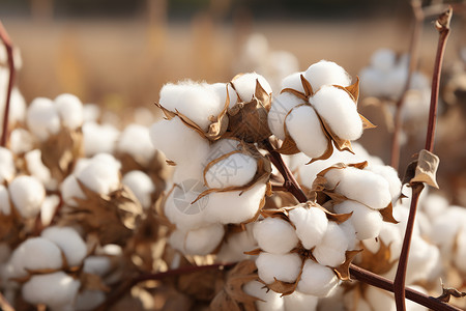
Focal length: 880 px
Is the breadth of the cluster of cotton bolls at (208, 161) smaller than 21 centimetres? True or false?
True
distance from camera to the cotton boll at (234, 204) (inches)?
The depth is 24.7 inches.
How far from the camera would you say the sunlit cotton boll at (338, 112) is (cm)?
61.4 centimetres, roughly.
